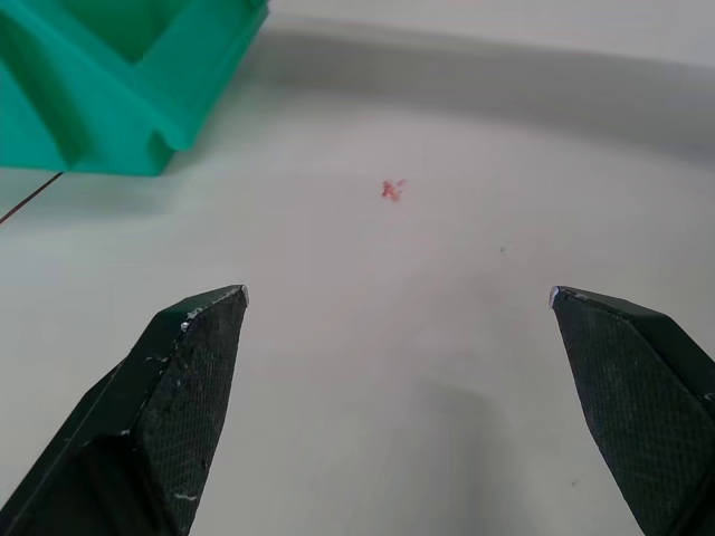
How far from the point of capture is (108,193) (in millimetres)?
179

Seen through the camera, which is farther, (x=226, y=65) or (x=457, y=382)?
(x=226, y=65)

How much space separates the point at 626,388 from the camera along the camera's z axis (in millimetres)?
74

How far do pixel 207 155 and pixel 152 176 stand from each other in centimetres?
2.5

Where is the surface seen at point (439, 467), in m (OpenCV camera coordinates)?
(0.020, 0.050, 0.109)

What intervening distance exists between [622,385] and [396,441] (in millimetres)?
57

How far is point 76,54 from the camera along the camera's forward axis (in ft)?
0.445

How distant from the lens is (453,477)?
0.355ft

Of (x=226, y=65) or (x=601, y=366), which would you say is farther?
(x=226, y=65)

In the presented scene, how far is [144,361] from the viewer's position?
65mm

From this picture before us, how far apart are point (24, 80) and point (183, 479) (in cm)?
15.0

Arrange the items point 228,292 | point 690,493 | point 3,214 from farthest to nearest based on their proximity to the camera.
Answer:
point 3,214
point 228,292
point 690,493

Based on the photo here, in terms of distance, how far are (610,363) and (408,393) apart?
0.053 m

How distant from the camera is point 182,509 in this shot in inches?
2.60

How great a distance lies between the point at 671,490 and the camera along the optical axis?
6.3 centimetres

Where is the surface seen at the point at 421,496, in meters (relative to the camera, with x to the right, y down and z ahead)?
(0.015, 0.055, 0.106)

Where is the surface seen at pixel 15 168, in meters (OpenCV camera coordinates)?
(-0.147, -0.044, 0.186)

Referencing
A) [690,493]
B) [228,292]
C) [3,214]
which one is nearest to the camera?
[690,493]

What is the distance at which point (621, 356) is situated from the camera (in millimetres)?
76

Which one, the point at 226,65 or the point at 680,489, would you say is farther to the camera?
the point at 226,65

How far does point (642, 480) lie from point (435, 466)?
5.1cm

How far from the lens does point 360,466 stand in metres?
0.107

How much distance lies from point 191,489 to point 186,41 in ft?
0.548
